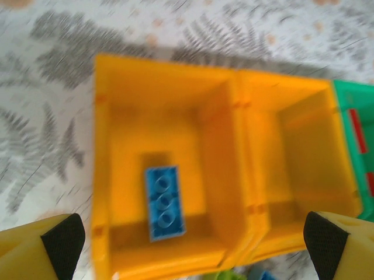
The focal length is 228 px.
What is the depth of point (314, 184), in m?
0.26
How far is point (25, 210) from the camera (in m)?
0.19
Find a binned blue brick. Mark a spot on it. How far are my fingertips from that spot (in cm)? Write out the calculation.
Where the fingertips would meet: at (193, 223), depth ≈ 9.4 cm
Binned blue brick: at (164, 202), depth ≈ 21.4 cm
Forward = object depth − fingertip depth = 21.4 − 9.4 = 12.0 cm
Right of the fingertips ≈ -2.5 cm
Down from the fingertips ≈ 2.4 cm
Distance = √(forward² + right² + down²) = √(12.0² + (-2.5)² + 2.4²) = 12.5 cm
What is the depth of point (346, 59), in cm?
39.3
